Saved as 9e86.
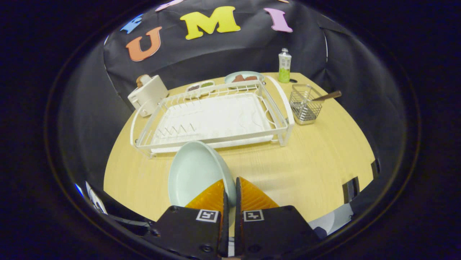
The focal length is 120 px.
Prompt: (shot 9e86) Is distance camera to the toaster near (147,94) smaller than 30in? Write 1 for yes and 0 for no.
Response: 1

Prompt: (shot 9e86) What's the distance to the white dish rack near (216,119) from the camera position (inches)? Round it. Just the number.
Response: 14

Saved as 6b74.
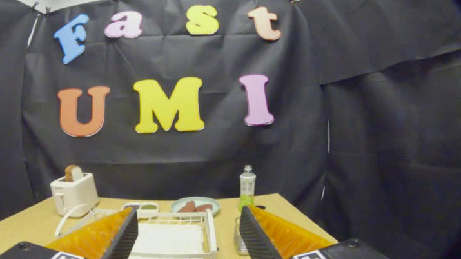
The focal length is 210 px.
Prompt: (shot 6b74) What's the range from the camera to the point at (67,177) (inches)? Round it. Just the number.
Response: 24

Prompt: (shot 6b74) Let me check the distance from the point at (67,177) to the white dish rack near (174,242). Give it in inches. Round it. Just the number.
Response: 20

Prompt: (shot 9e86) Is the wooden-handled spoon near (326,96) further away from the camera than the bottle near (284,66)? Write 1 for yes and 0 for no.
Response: 0

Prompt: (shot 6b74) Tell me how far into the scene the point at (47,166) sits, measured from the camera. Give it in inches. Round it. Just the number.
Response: 31

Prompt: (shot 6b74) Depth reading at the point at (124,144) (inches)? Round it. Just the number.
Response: 37

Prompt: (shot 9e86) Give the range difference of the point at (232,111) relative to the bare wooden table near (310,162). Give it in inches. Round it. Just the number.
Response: 6

